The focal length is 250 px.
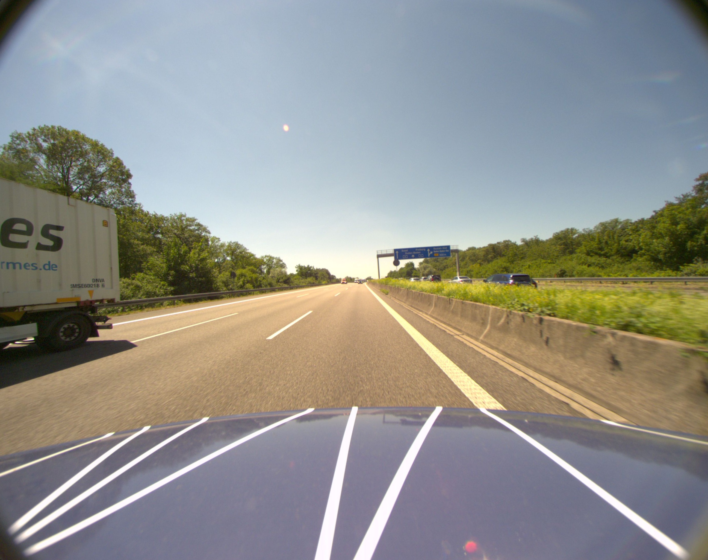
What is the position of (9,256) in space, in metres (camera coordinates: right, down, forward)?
(-7.11, -0.54, 5.12)

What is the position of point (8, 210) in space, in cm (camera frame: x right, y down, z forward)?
(-713, -149, 511)

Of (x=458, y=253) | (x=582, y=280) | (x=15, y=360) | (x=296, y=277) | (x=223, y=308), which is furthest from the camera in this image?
(x=296, y=277)

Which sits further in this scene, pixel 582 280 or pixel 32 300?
pixel 582 280

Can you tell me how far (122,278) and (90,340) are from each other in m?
1.89

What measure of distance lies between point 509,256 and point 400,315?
49737mm

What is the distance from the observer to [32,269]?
17.9 ft

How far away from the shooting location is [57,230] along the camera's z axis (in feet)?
19.4

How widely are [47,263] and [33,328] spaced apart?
62.0 inches

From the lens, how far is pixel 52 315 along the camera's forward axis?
6.26 metres

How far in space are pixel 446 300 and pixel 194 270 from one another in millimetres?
27006

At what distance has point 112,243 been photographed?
7278 millimetres

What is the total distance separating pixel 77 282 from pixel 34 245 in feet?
3.82

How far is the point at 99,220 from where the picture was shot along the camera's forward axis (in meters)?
6.90

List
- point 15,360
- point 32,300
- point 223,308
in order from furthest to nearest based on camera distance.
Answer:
point 223,308
point 15,360
point 32,300

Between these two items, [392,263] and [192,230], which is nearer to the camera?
[392,263]

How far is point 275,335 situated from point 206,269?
24.5 meters

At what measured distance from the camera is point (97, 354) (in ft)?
20.4

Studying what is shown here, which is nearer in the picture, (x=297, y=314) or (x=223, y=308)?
(x=297, y=314)

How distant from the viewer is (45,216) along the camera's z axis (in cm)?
572

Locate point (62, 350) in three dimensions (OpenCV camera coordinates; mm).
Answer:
(-7166, 1648, 6087)

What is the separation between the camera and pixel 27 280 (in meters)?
5.40

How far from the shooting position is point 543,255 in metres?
45.1
